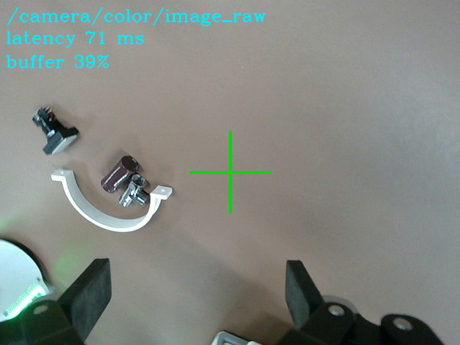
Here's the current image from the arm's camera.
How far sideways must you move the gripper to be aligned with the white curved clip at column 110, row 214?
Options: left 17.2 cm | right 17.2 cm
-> left 17.2 cm
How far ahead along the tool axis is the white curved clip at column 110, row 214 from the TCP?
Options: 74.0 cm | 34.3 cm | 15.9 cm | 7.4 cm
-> 34.3 cm
